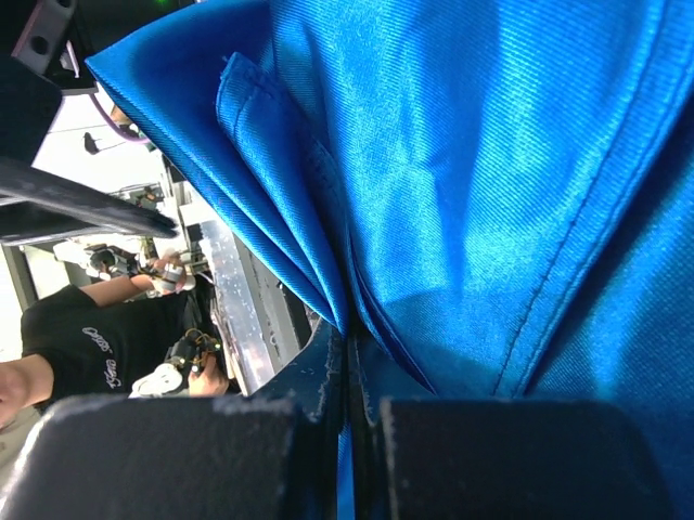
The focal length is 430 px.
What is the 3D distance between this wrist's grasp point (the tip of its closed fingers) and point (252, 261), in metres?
0.198

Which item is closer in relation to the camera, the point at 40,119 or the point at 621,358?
the point at 621,358

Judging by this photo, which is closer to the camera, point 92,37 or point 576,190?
point 576,190

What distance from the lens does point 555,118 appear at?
0.213 ft

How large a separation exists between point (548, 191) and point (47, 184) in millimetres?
114

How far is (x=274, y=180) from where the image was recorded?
11.7cm

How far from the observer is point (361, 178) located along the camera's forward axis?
0.111 meters

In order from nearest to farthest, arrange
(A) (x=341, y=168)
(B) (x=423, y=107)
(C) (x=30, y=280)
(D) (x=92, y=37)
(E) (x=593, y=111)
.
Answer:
(E) (x=593, y=111), (B) (x=423, y=107), (A) (x=341, y=168), (D) (x=92, y=37), (C) (x=30, y=280)

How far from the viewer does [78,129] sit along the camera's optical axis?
8.329 ft

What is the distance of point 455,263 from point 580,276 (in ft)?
0.095

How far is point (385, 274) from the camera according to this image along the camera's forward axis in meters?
0.113

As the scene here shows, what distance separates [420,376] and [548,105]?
0.073 metres

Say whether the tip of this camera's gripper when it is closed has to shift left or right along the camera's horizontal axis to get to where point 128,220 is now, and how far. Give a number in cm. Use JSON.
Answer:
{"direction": "left", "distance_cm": 5.8}

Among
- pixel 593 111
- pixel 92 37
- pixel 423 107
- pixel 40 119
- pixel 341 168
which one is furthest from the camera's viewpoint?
pixel 92 37

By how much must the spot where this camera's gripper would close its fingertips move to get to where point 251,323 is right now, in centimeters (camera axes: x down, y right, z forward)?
(4.3, -10.4, 29.8)

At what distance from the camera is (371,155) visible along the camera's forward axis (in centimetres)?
10.6

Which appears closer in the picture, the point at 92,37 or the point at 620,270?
the point at 620,270

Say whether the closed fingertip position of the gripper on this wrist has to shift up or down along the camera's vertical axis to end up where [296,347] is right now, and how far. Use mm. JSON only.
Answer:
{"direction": "down", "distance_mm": 35}

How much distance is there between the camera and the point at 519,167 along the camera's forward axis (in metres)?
0.073

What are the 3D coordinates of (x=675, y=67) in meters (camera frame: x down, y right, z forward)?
(-0.024, 0.039, 0.050)

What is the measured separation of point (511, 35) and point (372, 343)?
74 millimetres

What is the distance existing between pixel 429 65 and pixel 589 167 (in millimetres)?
38

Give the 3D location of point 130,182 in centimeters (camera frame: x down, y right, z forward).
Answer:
(-53.3, -143.3, 273.7)

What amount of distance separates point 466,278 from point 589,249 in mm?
30

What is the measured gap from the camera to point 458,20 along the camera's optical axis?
7.5 cm

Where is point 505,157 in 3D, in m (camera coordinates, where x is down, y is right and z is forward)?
(-0.019, 0.027, 0.075)

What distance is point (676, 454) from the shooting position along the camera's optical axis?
64mm
